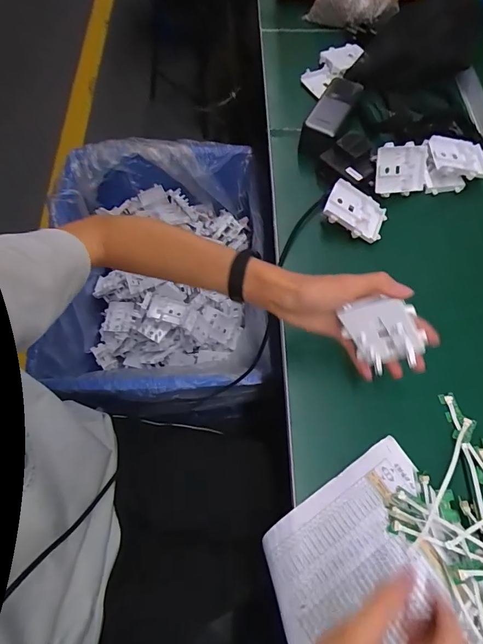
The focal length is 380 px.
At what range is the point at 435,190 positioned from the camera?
1.831ft

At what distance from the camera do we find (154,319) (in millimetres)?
826

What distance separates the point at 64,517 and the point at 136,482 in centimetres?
14.2

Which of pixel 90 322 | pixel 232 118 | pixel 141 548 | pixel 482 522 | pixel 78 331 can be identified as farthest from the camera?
pixel 232 118

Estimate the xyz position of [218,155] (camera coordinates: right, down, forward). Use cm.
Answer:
(-4.9, -35.1, 79.7)

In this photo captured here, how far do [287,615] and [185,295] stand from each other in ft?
2.058

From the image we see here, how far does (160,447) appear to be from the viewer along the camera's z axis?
56.8cm

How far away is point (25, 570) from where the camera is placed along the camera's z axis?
1.106 feet

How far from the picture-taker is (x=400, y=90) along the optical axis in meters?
0.650

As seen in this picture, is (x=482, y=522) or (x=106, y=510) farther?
(x=106, y=510)

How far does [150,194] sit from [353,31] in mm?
507

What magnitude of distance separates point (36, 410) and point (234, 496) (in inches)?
12.31

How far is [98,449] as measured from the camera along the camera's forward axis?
1.468 ft

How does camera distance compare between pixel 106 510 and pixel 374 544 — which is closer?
pixel 374 544

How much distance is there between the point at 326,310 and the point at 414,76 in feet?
1.775

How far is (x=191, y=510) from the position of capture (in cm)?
54.5

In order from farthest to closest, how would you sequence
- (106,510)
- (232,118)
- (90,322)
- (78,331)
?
1. (232,118)
2. (90,322)
3. (78,331)
4. (106,510)

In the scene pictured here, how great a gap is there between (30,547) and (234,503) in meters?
0.278

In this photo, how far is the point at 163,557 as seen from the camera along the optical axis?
53.0 cm

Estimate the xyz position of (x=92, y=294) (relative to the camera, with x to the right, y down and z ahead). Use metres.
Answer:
(-0.330, -0.060, 0.839)

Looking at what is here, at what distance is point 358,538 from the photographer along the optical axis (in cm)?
38.2

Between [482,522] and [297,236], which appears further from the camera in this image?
[297,236]

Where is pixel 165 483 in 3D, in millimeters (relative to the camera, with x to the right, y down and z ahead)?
(-110, 236, 552)
